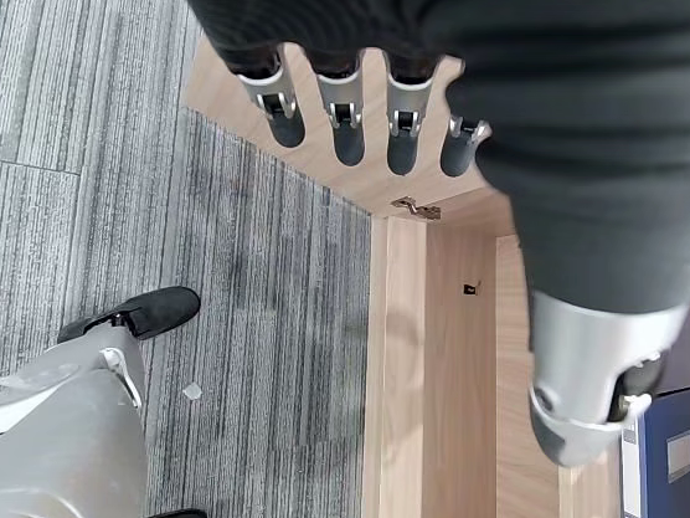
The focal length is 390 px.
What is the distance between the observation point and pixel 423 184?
619mm

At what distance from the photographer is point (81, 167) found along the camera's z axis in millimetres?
573

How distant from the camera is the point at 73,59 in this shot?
580 mm

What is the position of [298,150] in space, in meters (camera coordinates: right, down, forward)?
(-0.074, -0.176, 0.643)

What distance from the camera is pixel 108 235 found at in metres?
0.58

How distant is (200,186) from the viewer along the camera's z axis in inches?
25.32

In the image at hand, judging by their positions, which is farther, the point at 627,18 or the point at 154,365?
the point at 154,365

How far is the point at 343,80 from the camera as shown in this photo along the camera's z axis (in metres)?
0.13

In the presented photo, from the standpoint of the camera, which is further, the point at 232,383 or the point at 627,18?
the point at 232,383

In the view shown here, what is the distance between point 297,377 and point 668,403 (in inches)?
22.05

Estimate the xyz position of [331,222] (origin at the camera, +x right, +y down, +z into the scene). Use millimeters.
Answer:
(-24, -71, 755)

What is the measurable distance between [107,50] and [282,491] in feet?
2.46

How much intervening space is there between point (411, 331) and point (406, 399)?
0.436 ft

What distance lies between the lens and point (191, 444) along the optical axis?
0.62 m

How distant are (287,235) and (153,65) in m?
0.32

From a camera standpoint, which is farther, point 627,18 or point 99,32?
point 99,32

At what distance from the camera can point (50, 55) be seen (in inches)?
22.34

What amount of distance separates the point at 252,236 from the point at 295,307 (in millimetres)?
147

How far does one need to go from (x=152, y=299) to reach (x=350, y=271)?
0.35 m

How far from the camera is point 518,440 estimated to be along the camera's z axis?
0.80 m

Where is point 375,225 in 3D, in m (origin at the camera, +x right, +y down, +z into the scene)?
(0.063, -0.070, 0.794)

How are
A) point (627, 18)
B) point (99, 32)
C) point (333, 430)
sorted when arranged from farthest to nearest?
point (333, 430) > point (99, 32) > point (627, 18)

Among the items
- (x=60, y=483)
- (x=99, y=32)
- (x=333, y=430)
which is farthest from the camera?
(x=333, y=430)
